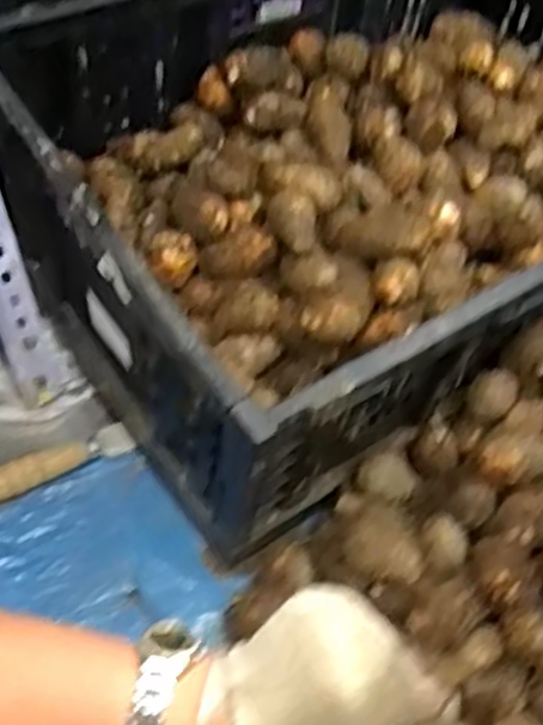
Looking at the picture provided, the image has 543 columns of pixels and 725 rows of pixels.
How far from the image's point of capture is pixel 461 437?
69.3 cm

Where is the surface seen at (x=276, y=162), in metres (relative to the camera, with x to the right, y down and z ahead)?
(0.006, -0.164, 0.680)

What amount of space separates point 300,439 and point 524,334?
26.1cm

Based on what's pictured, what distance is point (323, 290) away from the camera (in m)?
0.614

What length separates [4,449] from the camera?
721 millimetres

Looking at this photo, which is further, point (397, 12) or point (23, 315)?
point (397, 12)

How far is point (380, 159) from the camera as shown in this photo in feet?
2.408

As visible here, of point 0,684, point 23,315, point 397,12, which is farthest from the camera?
point 397,12

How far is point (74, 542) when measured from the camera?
0.662 m

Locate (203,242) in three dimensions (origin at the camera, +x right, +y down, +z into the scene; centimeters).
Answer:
(-5.2, -9.4, 65.3)

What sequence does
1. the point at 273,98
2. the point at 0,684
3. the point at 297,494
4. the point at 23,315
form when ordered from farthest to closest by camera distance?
the point at 273,98
the point at 23,315
the point at 297,494
the point at 0,684

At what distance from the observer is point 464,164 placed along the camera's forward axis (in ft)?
2.486

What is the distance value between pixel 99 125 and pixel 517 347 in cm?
42.2

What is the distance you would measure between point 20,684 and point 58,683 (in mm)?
16

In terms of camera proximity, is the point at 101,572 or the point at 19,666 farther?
the point at 101,572

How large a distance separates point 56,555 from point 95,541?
3.1cm

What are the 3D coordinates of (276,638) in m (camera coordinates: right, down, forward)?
(0.003, 0.131, 0.374)

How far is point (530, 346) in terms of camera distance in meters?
0.668

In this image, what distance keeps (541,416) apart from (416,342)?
0.675 feet

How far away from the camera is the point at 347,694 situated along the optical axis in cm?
33.6

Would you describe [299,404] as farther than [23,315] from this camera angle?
No

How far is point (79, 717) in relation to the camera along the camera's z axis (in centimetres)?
36.3

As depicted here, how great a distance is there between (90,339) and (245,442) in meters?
0.291
